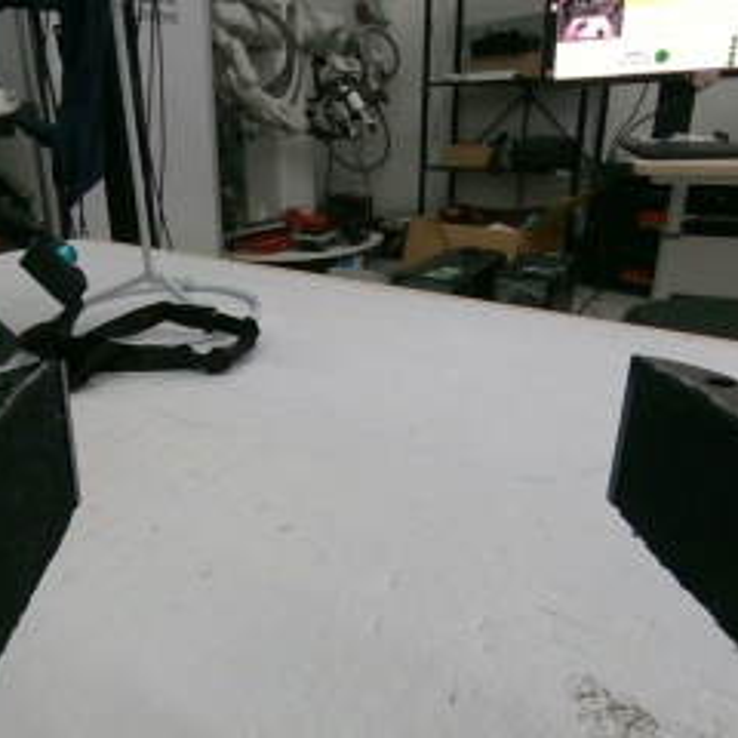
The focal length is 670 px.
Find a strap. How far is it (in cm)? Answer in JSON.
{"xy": [93, 355], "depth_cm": 34.5}
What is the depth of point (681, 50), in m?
1.444
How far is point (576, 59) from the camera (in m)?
1.528
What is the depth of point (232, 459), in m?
0.272
